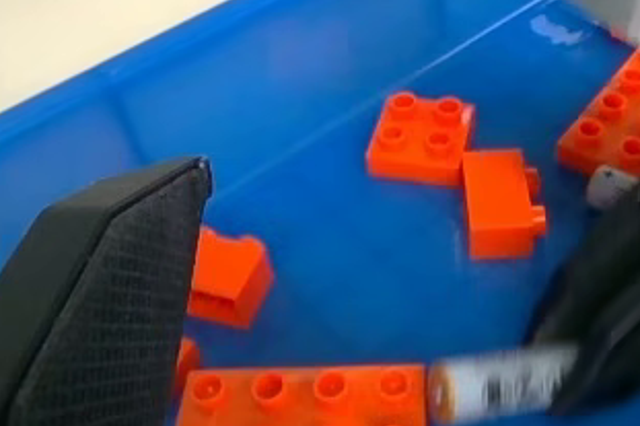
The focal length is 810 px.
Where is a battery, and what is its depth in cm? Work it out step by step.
Position in the image: (511, 381)
Edge pixels: (428, 395), (564, 375)
Apparent span = sqrt((564 - 428)**2 + (395 - 375)**2) = 137 px
Actual span ~ 3.2 cm
Depth = focal length * actual span / apparent span = 810 * 3.2 / 137 = 18.9 cm
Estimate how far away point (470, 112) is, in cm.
26.2
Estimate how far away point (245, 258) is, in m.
0.22
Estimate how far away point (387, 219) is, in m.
0.25
